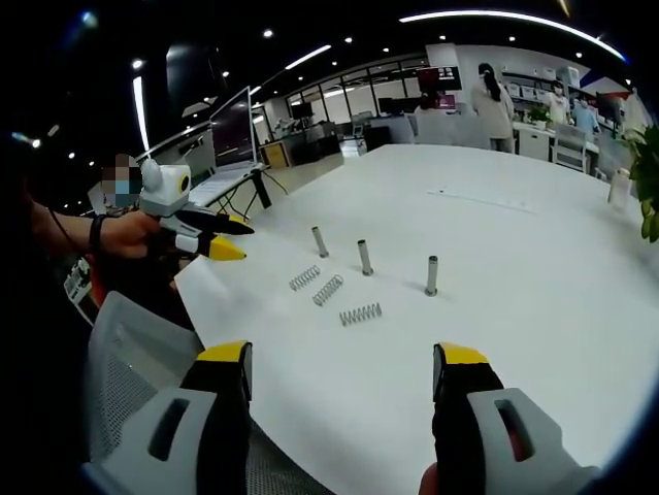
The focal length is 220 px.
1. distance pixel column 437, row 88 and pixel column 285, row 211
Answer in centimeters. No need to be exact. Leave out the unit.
307
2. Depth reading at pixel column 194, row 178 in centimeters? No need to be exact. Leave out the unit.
457
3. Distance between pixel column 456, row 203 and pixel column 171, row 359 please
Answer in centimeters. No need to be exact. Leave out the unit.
62
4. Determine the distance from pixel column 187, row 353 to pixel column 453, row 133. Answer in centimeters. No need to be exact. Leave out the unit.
147
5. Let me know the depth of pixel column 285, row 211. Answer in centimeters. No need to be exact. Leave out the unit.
63
